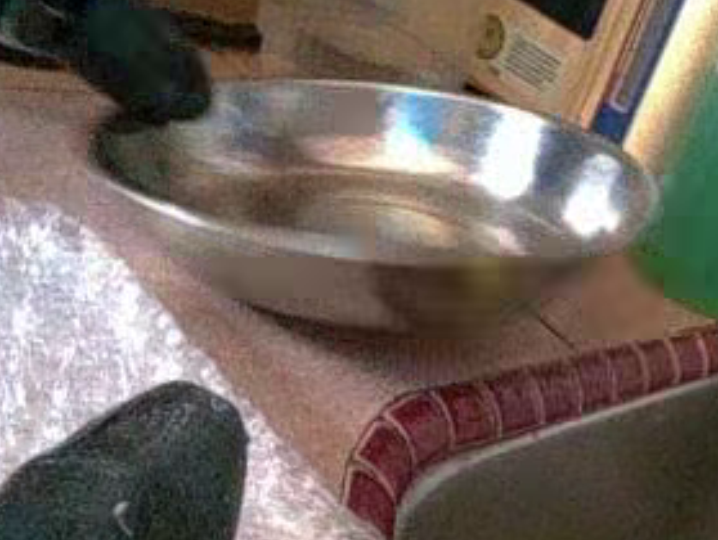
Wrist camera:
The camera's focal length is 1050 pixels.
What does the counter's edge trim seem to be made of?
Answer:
Dark red tiles
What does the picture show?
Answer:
A shiny metal bowl sits on a tiled counter with dark red edging, with dark gripper fingers in view and a white surface at the lower left.
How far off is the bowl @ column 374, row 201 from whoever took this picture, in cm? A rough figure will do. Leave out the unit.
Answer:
37
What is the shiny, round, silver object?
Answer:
It is a metal bowl.
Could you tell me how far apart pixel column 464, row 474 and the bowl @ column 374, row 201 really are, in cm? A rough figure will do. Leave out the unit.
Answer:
14
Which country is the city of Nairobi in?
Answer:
Nairobi is in Kenya.
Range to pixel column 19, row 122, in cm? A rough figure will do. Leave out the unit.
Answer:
34
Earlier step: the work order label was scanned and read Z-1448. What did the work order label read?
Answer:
Z-1448
